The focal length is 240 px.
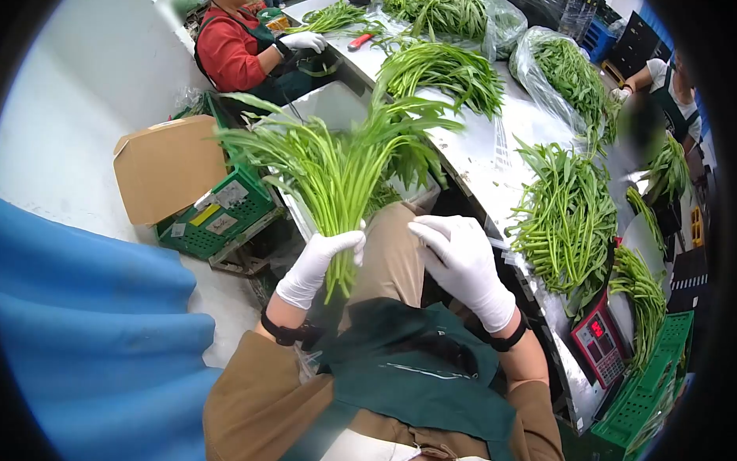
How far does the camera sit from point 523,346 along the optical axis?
10.98 inches

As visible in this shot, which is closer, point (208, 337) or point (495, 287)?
point (495, 287)

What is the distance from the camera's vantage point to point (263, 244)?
4.757ft

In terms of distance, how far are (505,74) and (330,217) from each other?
2.798 feet

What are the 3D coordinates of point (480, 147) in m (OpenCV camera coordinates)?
(0.288, -0.209, 0.546)

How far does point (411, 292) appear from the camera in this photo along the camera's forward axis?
0.547 m

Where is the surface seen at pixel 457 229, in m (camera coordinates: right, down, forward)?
(0.107, -0.001, 0.277)

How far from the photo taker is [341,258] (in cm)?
33.9

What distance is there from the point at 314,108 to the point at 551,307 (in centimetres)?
104.4

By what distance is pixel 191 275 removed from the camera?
0.543m

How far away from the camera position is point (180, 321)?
0.397 m

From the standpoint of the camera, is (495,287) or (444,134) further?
(444,134)

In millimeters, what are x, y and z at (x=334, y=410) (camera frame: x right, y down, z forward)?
(-33, 193, 205)

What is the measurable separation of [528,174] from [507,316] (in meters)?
0.410

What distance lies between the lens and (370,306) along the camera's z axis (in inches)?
21.11

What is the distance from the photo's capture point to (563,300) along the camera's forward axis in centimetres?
42.6

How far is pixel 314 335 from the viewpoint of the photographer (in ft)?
1.307

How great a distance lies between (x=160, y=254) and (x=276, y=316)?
1.656ft

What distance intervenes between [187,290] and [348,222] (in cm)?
49.7

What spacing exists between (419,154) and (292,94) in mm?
747
